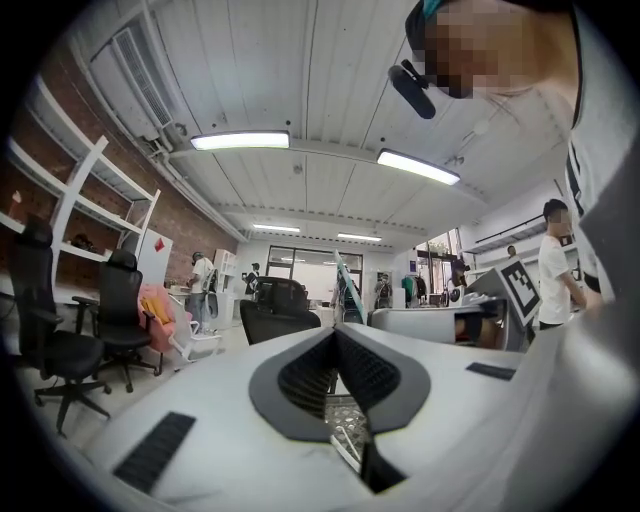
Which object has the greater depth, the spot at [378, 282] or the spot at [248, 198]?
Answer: the spot at [378, 282]
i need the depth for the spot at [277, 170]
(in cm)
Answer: about 222 centimeters
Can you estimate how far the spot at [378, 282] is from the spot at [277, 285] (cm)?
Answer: about 453 centimeters
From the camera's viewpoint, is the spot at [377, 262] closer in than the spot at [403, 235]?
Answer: no
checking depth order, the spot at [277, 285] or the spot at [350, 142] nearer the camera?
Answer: the spot at [277, 285]
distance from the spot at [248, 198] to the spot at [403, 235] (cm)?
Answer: about 423 centimeters
